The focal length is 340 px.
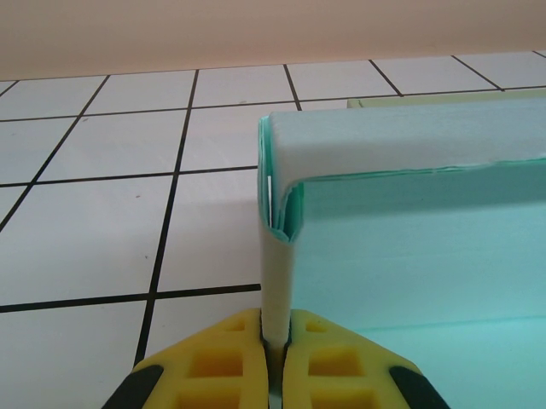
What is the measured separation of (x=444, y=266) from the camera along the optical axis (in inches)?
4.20

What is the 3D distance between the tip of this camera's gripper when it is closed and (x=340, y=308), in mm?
34

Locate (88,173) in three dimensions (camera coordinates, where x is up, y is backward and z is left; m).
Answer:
(0.024, -0.238, 0.130)

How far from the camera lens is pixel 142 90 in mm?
343

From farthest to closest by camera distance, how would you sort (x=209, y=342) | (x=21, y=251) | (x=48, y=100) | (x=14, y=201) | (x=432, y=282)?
1. (x=48, y=100)
2. (x=14, y=201)
3. (x=21, y=251)
4. (x=432, y=282)
5. (x=209, y=342)

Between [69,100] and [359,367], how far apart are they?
36.7 cm

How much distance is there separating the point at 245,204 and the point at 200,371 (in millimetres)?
144

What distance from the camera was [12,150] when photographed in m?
0.265

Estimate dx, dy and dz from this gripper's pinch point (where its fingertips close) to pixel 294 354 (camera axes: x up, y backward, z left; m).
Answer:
(0.004, 0.026, -0.003)

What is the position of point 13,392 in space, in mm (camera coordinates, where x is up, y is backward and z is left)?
(-73, -131, 101)

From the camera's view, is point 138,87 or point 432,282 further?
point 138,87

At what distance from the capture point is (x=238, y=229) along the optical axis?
0.635ft

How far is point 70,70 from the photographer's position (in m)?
0.403

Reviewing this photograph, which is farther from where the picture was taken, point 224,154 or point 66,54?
point 66,54

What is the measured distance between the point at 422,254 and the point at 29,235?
0.208 meters

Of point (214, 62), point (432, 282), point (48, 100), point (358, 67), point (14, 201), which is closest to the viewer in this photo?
point (432, 282)

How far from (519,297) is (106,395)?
0.533 feet

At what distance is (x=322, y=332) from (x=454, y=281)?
0.212 ft

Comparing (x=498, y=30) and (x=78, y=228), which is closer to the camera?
(x=78, y=228)

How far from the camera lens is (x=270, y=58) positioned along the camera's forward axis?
41.1cm

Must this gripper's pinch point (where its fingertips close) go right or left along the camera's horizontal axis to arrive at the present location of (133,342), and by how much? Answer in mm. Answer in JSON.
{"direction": "left", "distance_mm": 61}

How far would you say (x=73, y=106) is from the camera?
321 mm

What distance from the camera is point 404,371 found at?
0.062m

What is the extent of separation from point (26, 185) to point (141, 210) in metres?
0.093

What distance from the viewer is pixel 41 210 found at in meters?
0.210

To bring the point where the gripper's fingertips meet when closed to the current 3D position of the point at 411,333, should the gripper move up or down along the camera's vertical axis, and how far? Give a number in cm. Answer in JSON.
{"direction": "down", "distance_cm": 2.0}

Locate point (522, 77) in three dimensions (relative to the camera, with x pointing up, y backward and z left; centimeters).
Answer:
(13.2, -34.2, -25.7)
